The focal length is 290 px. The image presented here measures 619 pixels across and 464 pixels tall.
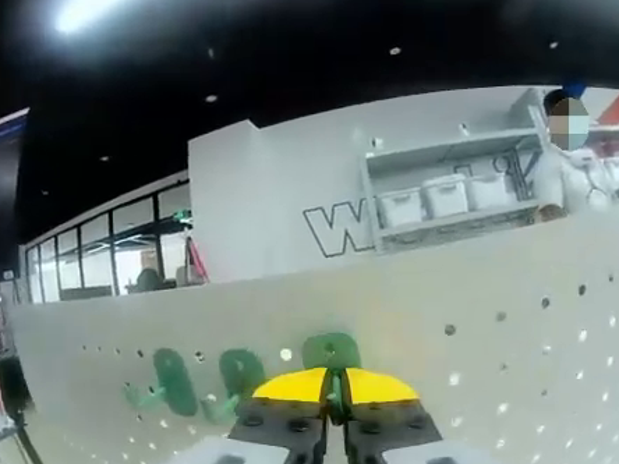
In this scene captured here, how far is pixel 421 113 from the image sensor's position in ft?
8.24

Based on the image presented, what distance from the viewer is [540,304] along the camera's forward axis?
105 mm

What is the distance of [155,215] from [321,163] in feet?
8.41

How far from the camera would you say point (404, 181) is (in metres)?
2.45

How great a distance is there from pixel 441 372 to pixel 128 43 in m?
2.35

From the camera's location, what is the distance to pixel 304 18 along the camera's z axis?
5.316 feet

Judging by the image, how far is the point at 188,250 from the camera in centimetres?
257.0

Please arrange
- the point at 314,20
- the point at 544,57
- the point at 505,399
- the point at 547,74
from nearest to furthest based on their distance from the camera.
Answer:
1. the point at 505,399
2. the point at 314,20
3. the point at 544,57
4. the point at 547,74

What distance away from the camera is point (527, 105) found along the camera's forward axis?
1963 mm

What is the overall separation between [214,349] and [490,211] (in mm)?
2077

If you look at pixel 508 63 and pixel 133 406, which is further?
pixel 508 63

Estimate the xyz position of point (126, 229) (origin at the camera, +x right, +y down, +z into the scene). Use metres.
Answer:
(-2.840, -0.040, 3.934)

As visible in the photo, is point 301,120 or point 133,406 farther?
point 301,120

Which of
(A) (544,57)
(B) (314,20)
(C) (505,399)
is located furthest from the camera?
(A) (544,57)

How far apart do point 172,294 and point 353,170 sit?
8.558 feet

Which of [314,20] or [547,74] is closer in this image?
[314,20]

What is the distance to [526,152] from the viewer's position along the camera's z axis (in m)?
2.19

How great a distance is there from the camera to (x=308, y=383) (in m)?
0.12

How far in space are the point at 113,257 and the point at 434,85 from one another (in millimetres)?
4972

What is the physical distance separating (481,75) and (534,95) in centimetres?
59.9

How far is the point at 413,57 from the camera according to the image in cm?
206.2

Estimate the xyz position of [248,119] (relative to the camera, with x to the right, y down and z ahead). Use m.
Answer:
(-0.615, -1.118, 2.748)

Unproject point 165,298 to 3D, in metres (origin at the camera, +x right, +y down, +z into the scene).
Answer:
(-0.081, 0.037, 0.148)
